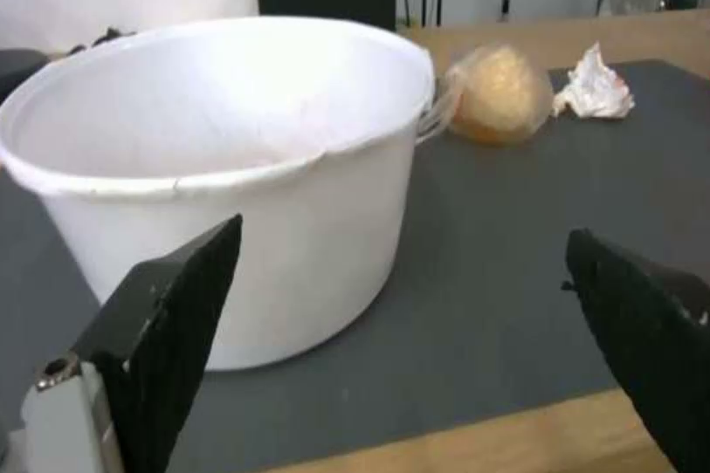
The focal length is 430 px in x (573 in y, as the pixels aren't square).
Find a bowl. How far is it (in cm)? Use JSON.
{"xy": [213, 180], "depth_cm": 15.1}
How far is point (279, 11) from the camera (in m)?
0.607
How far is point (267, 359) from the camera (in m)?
0.213
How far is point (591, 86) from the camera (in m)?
0.457
